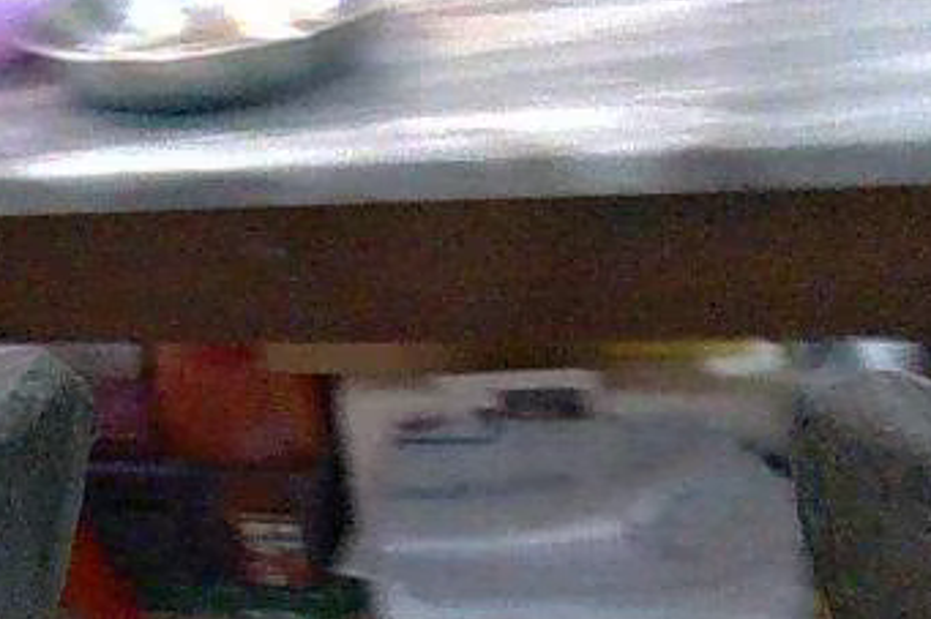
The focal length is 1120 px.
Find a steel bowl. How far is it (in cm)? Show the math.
Location: (219, 55)
Edges: (41, 56), (381, 4)
Size in pixels = sqrt((381 - 41)**2 + (56 - 4)**2) = 344 px
True size ~ 13.3 cm
Distance from the camera = focal length * true size / size in pixels = 1120 * 13.3 / 344 = 43.3 cm
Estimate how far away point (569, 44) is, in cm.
44.0
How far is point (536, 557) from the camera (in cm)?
84.6
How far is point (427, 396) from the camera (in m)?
0.973
